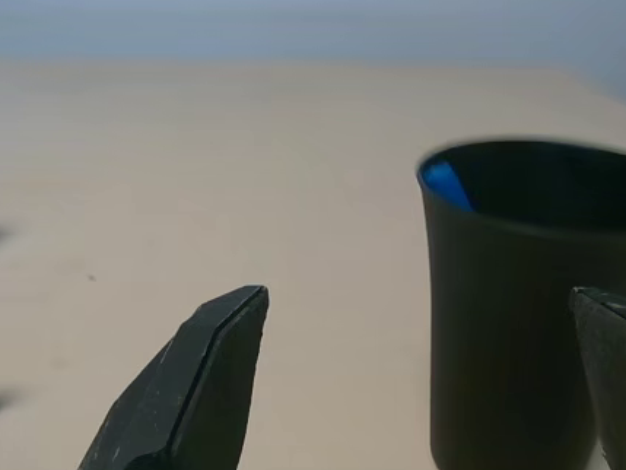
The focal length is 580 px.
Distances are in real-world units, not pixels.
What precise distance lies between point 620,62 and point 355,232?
1050 millimetres

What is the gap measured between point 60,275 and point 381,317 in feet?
0.639

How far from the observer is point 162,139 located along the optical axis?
613mm

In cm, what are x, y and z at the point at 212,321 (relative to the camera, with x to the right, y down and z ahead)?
(-1.7, 1.5, 10.1)

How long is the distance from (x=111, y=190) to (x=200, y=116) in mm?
250

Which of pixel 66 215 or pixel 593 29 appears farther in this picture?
pixel 593 29

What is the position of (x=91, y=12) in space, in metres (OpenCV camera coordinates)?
(-0.408, -0.412, 1.101)

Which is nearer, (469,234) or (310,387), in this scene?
(469,234)

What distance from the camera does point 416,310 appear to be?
0.304 m

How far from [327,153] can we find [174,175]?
14.6 cm

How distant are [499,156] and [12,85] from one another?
2.917ft

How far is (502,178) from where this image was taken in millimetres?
198

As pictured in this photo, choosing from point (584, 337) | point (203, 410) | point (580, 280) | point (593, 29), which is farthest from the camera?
point (593, 29)

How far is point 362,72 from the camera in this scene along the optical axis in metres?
0.967

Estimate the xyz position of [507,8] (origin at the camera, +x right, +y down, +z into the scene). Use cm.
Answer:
(38.0, -44.2, 109.2)

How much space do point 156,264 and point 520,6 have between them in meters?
1.001

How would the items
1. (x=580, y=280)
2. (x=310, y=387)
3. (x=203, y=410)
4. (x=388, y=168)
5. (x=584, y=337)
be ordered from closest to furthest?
(x=203, y=410) < (x=584, y=337) < (x=580, y=280) < (x=310, y=387) < (x=388, y=168)

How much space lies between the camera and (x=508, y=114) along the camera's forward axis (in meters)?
0.694

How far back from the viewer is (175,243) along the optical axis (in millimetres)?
388

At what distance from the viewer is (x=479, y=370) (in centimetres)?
16.5

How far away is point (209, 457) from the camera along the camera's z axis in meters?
0.089

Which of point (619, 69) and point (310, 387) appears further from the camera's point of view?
point (619, 69)

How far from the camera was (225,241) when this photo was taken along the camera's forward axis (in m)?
0.387
